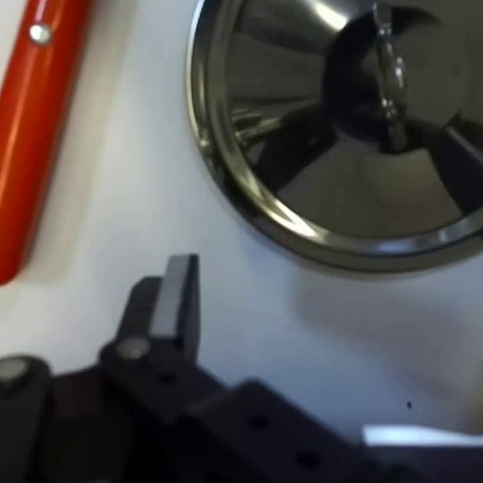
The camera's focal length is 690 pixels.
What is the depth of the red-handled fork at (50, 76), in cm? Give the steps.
Physical span ~ 1.6 cm
Opposite edges: (8, 65), (75, 83)
Span in pixels = sqrt((75 - 8)**2 + (83 - 65)**2) = 69 px
Distance = focal length * physical span / span in pixels = 690 * 1.6 / 69 = 16.0 cm
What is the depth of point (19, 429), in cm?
9.4
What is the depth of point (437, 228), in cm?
17.8
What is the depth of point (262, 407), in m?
0.093
